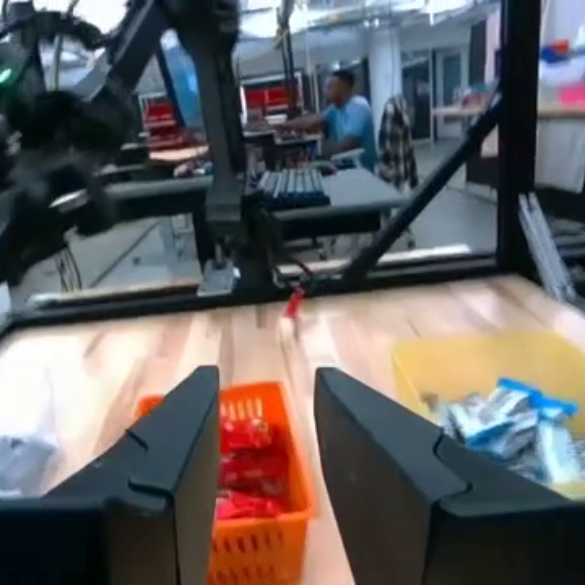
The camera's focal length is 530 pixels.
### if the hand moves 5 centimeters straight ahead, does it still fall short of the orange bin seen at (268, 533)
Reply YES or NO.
YES

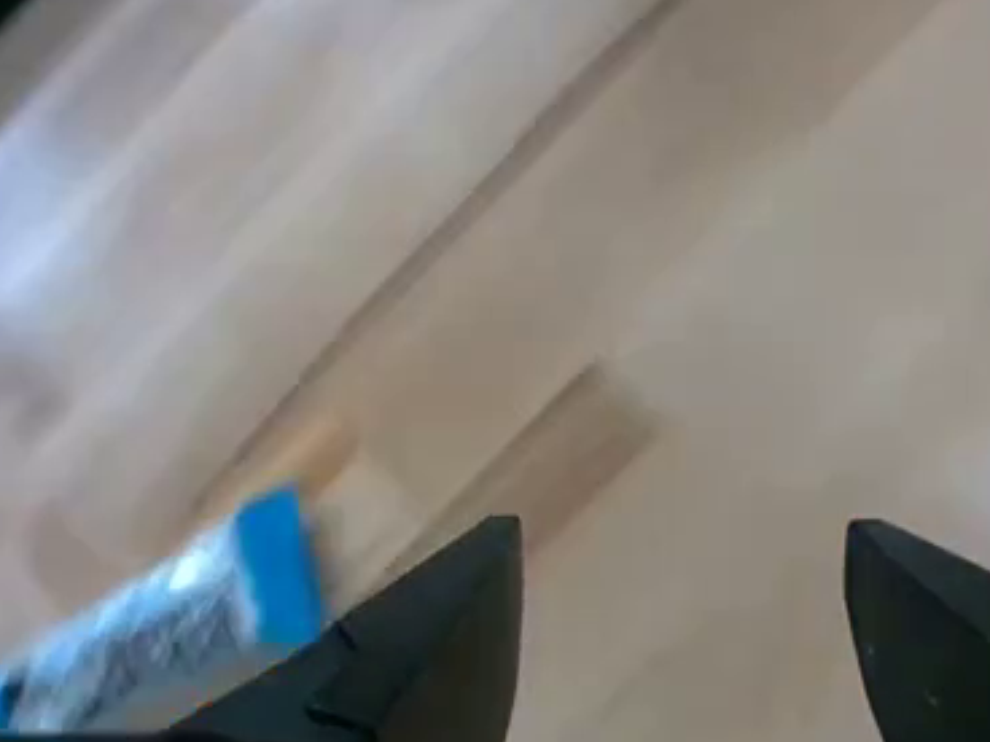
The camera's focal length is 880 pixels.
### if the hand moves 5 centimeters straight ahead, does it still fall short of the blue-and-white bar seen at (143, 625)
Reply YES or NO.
YES

